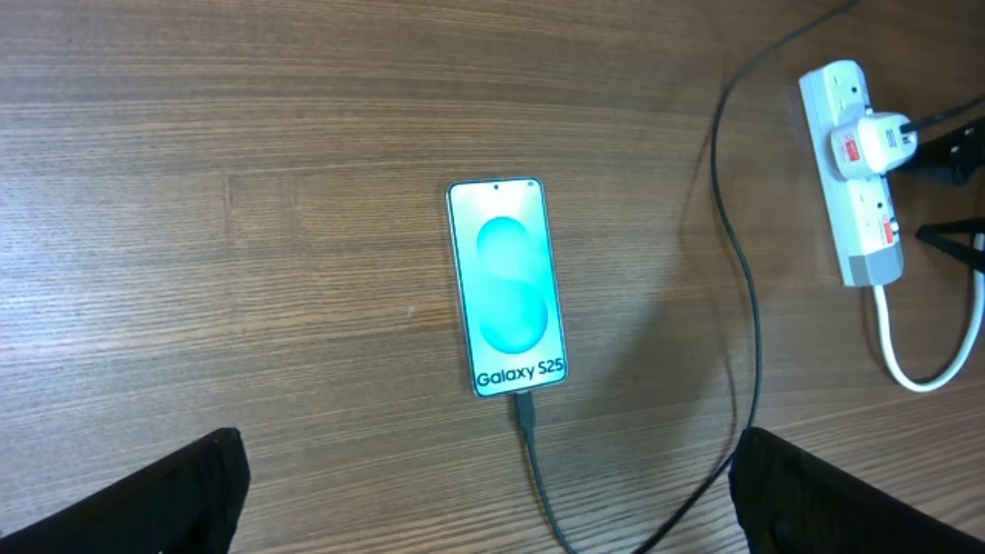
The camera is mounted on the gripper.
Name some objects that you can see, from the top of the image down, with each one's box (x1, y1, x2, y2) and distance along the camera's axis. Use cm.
white power strip: [799, 60, 903, 286], 44.5 cm
smartphone: [446, 177, 568, 397], 34.5 cm

